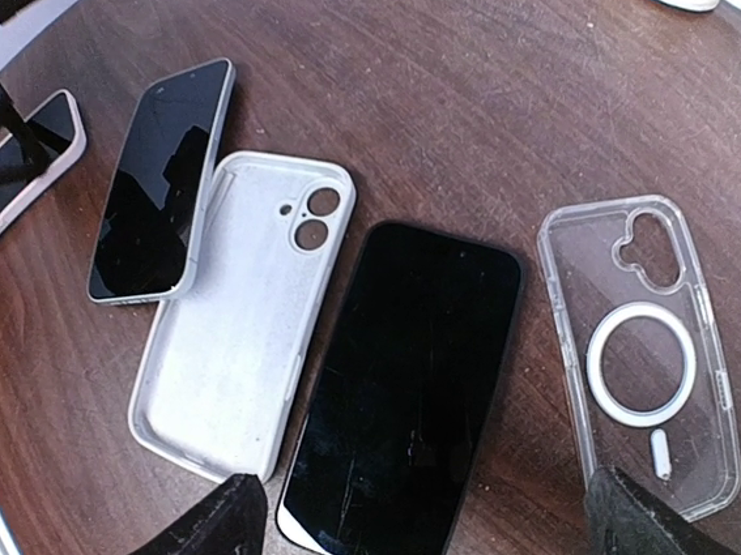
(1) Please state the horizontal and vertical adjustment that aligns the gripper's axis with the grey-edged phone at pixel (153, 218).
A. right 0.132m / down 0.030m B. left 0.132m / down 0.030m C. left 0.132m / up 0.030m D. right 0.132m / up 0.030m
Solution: C.
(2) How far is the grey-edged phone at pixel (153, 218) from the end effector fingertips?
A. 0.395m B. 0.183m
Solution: B.
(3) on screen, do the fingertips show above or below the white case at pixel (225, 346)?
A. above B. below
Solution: B.
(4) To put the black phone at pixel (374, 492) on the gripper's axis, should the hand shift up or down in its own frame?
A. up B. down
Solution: B.
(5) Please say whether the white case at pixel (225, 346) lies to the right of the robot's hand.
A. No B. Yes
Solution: A.
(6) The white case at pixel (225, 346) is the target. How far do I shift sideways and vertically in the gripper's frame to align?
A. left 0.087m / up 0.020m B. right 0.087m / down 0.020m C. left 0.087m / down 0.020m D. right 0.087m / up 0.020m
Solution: C.
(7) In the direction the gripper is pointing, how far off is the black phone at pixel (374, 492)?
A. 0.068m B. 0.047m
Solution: B.
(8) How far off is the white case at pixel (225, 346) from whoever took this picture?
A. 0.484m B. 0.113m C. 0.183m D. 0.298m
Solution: C.
